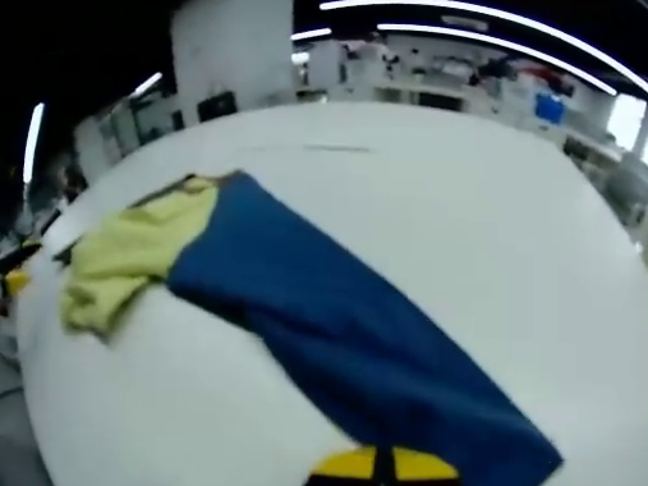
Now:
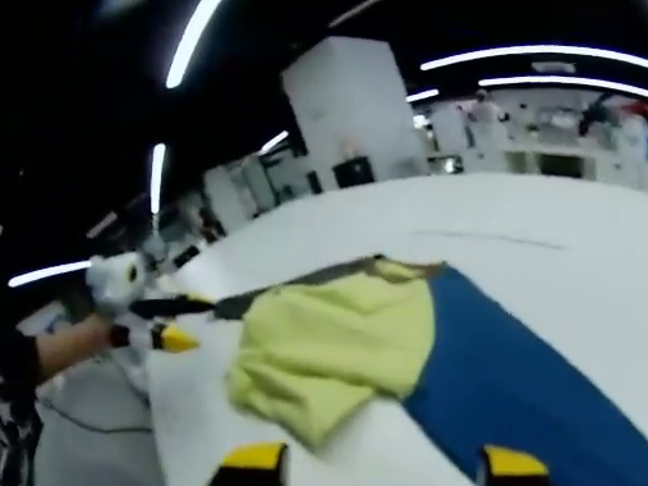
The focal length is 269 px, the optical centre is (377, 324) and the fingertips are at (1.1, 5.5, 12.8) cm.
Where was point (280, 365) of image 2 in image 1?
[85, 276]
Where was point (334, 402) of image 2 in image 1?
[114, 293]
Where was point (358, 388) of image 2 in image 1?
[135, 279]
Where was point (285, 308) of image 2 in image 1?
[101, 233]
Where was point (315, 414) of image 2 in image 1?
[100, 305]
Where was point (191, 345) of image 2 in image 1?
[26, 281]
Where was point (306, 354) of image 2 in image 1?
[105, 264]
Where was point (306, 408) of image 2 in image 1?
[96, 303]
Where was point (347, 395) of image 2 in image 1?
[124, 286]
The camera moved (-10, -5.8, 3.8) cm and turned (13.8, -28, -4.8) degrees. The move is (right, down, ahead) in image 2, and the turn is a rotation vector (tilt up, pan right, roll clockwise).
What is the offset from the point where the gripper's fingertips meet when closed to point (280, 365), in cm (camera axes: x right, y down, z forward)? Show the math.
In image 1: (85, 276)
Lens distortion: too large to triangulate
Depth ≈ 25.3 cm
Right of the camera ≈ -9.7 cm
Down from the camera ≈ 4.0 cm
Offset = (right, down, depth) - fingertips = (-9.7, 4.0, 25.3) - (1.1, 5.5, 12.8) = (-10.8, -1.5, 12.5) cm
Between the fingers? no
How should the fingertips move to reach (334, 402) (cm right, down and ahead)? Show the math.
In image 1: (114, 293)
Lens distortion: too large to triangulate
Depth ≈ 21.1 cm
Right of the camera ≈ -3.6 cm
Down from the camera ≈ 6.4 cm
Offset = (right, down, depth) - fingertips = (-3.6, 6.4, 21.1) - (1.1, 5.5, 12.8) = (-4.7, 0.9, 8.3) cm
Between the fingers? no
